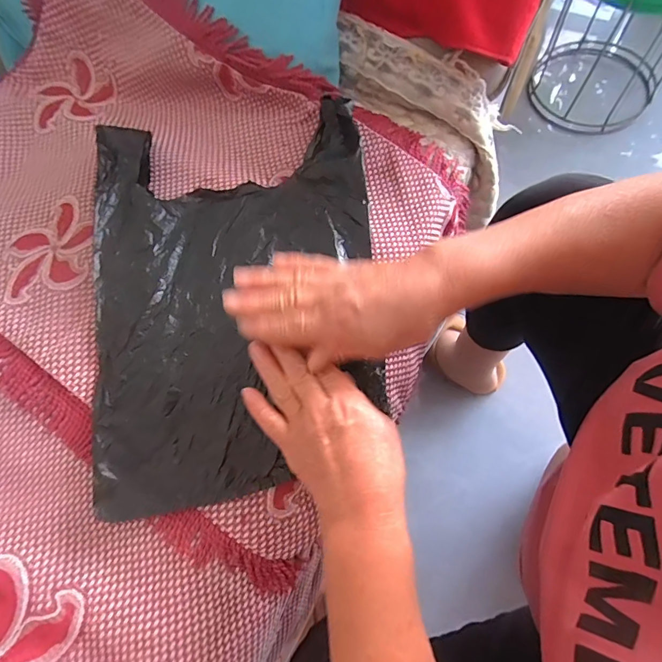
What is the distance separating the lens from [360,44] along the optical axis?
0.463 metres

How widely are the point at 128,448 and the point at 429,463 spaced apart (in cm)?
56.5

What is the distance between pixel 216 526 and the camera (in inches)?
13.23

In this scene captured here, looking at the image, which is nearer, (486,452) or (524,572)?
(524,572)

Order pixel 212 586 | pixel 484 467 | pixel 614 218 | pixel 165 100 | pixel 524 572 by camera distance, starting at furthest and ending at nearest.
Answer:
pixel 484 467
pixel 165 100
pixel 524 572
pixel 212 586
pixel 614 218

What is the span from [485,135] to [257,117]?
0.890ft

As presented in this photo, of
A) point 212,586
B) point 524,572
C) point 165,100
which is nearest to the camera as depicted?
point 212,586

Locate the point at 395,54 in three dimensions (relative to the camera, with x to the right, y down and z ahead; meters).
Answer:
(0.072, -0.308, 0.448)

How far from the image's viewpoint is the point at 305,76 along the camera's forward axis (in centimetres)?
44.1

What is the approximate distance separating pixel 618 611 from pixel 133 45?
0.684 metres

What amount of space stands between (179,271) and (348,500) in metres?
0.260

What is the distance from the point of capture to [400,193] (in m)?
0.439

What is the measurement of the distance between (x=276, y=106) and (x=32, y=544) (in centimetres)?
50.0

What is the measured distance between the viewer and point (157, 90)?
486 mm

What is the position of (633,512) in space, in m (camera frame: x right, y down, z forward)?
(0.180, 0.108, 0.240)

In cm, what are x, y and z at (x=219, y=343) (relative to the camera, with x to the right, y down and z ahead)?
(-10.3, 1.1, 37.1)

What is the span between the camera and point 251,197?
0.412 meters

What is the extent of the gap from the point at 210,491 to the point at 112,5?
0.550 meters

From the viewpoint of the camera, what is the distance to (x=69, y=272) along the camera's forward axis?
392 millimetres

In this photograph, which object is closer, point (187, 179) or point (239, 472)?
point (239, 472)

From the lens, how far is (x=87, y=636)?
31.5 centimetres

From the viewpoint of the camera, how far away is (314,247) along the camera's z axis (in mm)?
399

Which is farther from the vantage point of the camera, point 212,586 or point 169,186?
point 169,186
